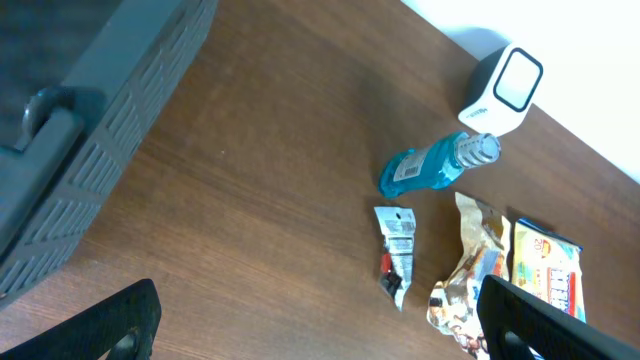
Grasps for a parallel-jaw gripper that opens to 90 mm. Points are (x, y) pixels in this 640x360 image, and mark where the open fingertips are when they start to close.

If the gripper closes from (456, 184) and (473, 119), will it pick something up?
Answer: Yes

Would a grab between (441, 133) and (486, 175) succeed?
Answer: Yes

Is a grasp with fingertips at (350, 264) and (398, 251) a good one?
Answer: No

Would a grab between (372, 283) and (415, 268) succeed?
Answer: Yes

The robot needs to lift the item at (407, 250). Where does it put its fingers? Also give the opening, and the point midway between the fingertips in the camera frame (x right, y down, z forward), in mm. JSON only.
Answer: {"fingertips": [[373, 254], [415, 243]], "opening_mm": 72, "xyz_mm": [104, 97, 457]}

